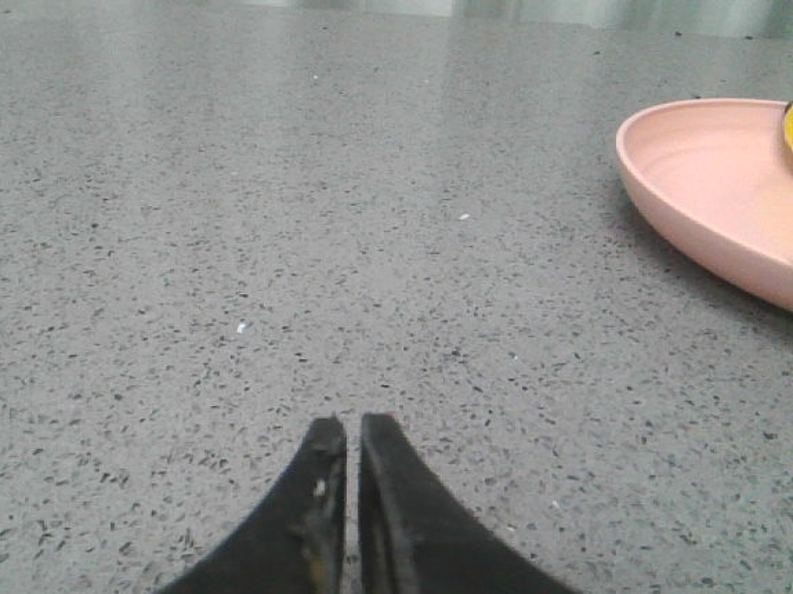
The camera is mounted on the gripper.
to get to the pink plate at (717, 187), which way does the gripper go and how far on each axis
Answer:
right 172 mm, up 11 mm, forward 216 mm
